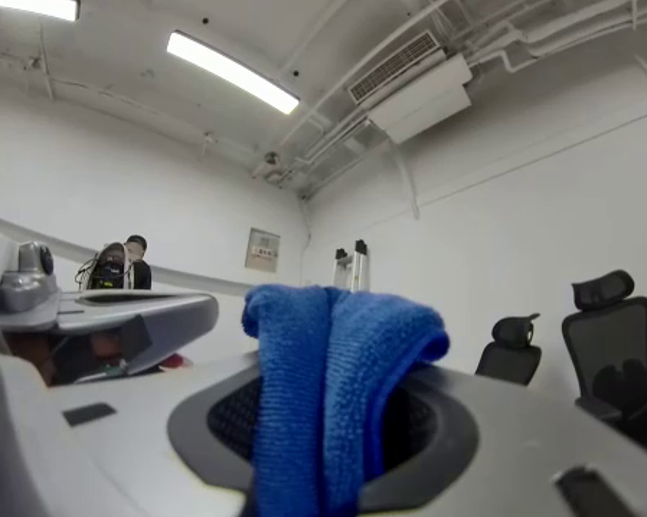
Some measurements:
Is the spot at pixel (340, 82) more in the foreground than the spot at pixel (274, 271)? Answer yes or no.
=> yes
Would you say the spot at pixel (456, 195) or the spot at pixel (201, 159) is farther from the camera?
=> the spot at pixel (201, 159)
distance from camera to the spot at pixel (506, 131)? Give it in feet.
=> 4.8 ft
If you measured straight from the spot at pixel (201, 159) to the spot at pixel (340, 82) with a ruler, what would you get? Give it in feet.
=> 6.9 ft
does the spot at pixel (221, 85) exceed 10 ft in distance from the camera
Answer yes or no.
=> no
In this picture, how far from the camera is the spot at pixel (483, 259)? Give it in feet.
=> 5.0 ft
